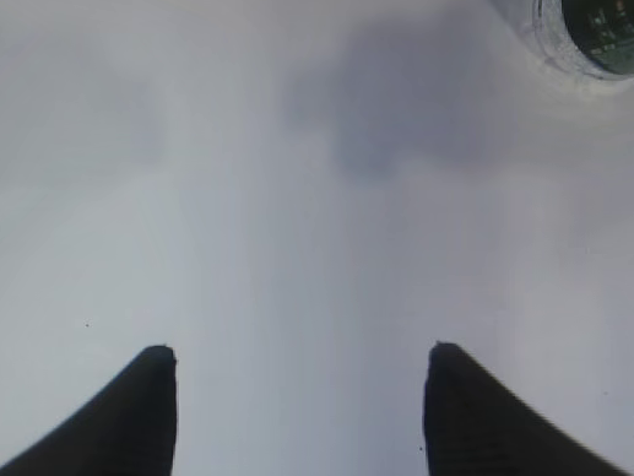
(1) Is it pixel <418, 38> or pixel <470, 470> that's farther from the camera?
Solution: pixel <418, 38>
(2) Depth estimate for pixel <612, 171>, please. Roughly is fine.
Solution: 27 cm
(3) From the camera, how far is pixel <41, 292>? Roughly is fine.
Solution: 24 cm
(4) In this picture, how far from the camera is pixel <469, 55>? Roughly is fine.
Solution: 26 cm
(5) What's the z-distance of pixel <315, 80> from the camera? Roughly is fine.
Solution: 25 cm
(6) Less than 50 cm from the camera: is that where pixel <412, 427> is? Reply YES or NO.
Solution: YES
(7) How far is pixel <412, 427> away from pixel <612, 171>? Roughly is fine.
Solution: 14 cm
(8) Between pixel <418, 38> and pixel <470, 470>, what's the distance? Roughly is fine.
Solution: 20 cm
